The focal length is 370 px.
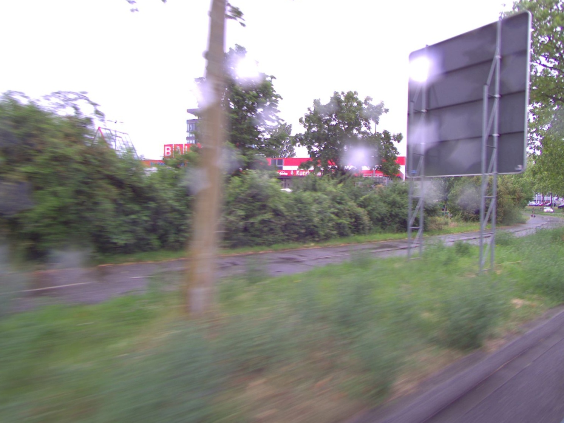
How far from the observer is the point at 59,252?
8.64m

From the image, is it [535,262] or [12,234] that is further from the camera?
[12,234]

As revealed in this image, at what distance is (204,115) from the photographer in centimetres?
362

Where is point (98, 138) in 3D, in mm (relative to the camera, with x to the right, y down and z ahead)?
(-4707, -1822, 9845)

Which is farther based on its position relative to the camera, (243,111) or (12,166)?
(12,166)

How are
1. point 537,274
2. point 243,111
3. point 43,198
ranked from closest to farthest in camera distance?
point 243,111 < point 537,274 < point 43,198

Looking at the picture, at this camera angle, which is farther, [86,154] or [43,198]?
[86,154]

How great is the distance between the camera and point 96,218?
896 centimetres

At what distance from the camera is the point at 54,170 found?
8.51 meters

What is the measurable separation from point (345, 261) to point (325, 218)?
6.48m

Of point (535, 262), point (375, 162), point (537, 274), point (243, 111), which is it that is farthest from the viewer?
point (375, 162)

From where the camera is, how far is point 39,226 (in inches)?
333

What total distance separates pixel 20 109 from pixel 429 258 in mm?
9616

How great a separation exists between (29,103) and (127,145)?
7577cm

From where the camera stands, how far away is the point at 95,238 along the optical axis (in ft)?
29.9

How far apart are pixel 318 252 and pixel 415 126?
176 inches

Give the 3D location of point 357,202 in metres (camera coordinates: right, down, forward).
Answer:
(3.51, -0.40, 17.23)

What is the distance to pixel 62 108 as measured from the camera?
9910mm

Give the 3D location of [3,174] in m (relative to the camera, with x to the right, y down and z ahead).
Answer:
(-5.87, -0.76, 8.19)

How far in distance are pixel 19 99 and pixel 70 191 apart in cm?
240

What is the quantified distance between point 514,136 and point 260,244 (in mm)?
7747

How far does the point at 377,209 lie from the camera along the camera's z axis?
17.3 m

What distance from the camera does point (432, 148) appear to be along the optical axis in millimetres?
8938
